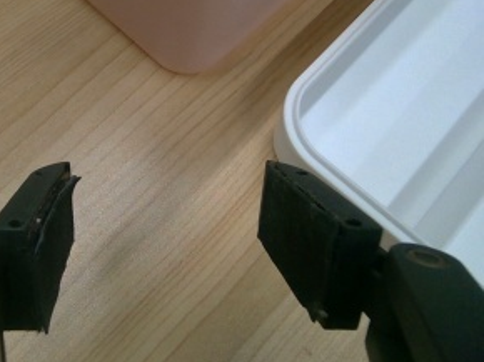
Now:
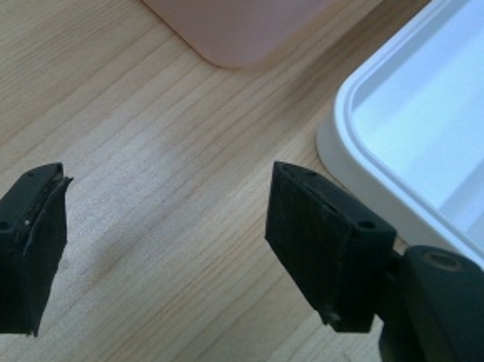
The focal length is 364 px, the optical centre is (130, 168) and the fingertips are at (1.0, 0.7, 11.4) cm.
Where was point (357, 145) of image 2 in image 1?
[306, 147]
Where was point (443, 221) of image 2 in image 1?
[391, 219]
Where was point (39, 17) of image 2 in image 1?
out of view
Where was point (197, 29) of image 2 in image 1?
[151, 38]
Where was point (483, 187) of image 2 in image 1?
[429, 184]
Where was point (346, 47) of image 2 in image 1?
[301, 46]
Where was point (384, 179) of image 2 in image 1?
[333, 179]
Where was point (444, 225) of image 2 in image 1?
[393, 223]
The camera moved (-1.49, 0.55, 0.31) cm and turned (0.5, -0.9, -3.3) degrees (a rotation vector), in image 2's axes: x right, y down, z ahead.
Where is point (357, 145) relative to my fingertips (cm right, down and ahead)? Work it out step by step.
Same point in image 1: (306, 147)
Lens distortion: small
With the camera's turn undone = (306, 147) rotated by (-0.5, 0.9, 3.3) degrees = (314, 160)
Disparity in x = 314 - 357 = -43 px
Pixels from centre = 314 - 130 = 184 px
Depth = (focal length * move right - pixels from centre * move ahead) / disparity = (364 * (-1.49) - 184 * 0.31) / (-43) = (-542.36 - 57.04) / (-43) = -599.4 / (-43) = 13.9 cm
Right of the camera = (x - centre x) * depth / focal length = (357 - 130) * 13.9 / 364 = 8.7 cm
Down from the camera = (y - centre y) * depth / focal length = (145 - 168) * 13.9 / 364 = -0.9 cm
Offset = (right, down, depth) - fingertips = (8.7, -0.9, 13.9) - (1.0, 0.7, 11.4) = (7.7, -1.6, 2.5) cm
Between the fingers? no
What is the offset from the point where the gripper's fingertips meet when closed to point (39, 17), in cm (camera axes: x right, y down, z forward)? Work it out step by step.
Same point in image 1: out of view, so can't triangulate
Depth ~ 18.8 cm
Right of the camera = (x - centre x) * depth / focal length = (39 - 130) * 18.8 / 364 = -4.7 cm
Down from the camera = (y - centre y) * depth / focal length = (17 - 168) * 18.8 / 364 = -7.8 cm
Offset = (right, down, depth) - fingertips = (-4.7, -7.8, 18.8) - (1.0, 0.7, 11.4) = (-5.7, -8.5, 7.4) cm
Between the fingers? no
